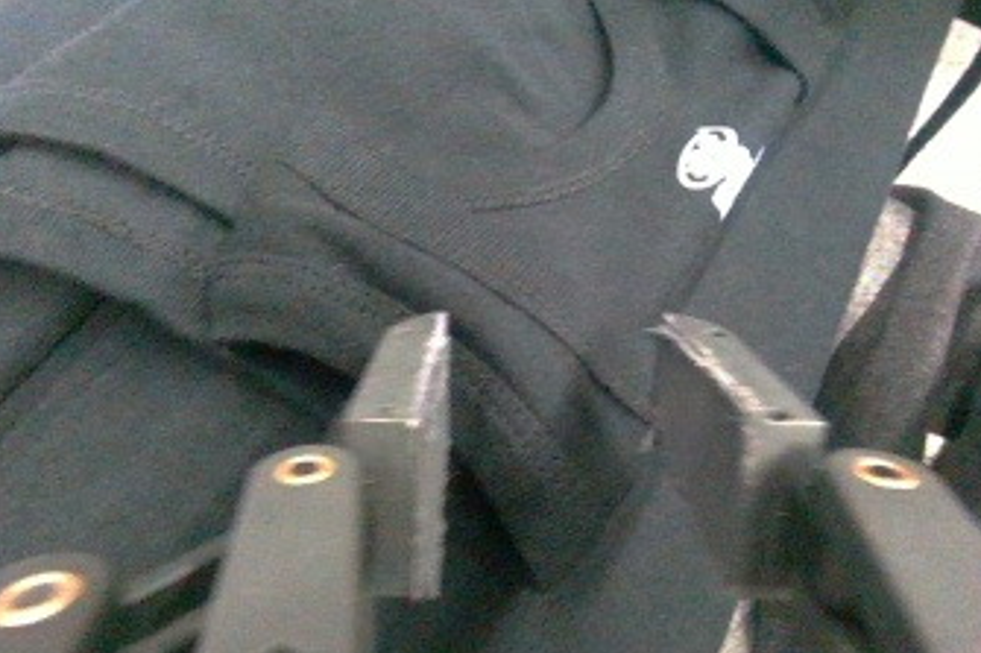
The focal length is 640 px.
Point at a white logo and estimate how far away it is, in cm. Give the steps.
Position in the image: (715, 162)
Opposite edges: (686, 147), (743, 183)
Apparent span = sqrt((743 - 686)^2 + (183 - 147)^2) = 67 px
True span ≈ 1.7 cm
Depth = focal length * true span / apparent span = 640 * 1.7 / 67 = 16.2 cm
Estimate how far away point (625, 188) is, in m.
0.155
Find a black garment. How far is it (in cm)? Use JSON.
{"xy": [317, 150], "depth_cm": 12.7}
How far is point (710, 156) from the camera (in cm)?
16.3
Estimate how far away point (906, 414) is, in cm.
24.4
